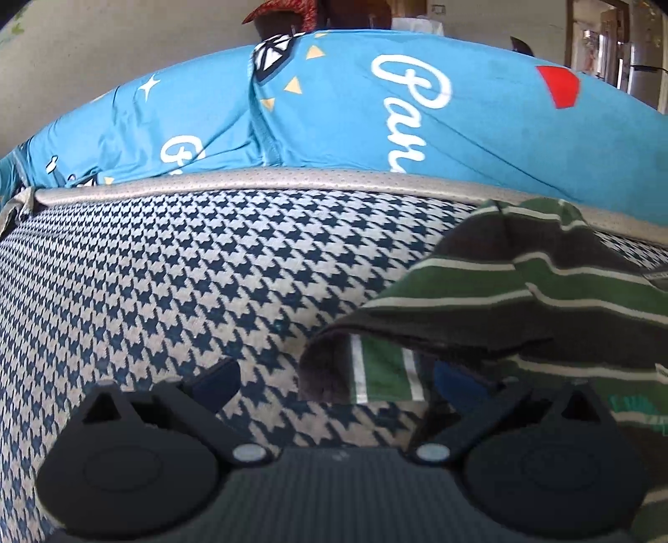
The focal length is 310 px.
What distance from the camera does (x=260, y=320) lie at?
7.71 inches

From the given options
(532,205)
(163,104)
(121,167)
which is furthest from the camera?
(121,167)

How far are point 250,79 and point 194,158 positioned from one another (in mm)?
128

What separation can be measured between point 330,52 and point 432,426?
1.160 feet

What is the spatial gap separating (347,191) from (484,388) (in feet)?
0.829

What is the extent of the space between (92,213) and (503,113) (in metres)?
0.549

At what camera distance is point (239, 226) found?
270 mm

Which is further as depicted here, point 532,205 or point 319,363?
point 532,205

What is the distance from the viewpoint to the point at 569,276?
0.611ft

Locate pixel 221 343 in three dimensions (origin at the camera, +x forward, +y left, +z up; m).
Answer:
(0.185, 0.076, -0.035)

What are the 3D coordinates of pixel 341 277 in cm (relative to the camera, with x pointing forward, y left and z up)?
(21.6, 0.0, 0.8)

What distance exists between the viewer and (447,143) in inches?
11.33

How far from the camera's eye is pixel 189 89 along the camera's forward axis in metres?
0.309

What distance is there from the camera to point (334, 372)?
0.524ft

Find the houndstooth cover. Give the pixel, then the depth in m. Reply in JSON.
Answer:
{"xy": [166, 284], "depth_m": 0.224}

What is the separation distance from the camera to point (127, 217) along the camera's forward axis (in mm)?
315

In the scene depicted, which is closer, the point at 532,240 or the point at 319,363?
the point at 319,363

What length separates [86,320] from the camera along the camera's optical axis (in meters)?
0.203
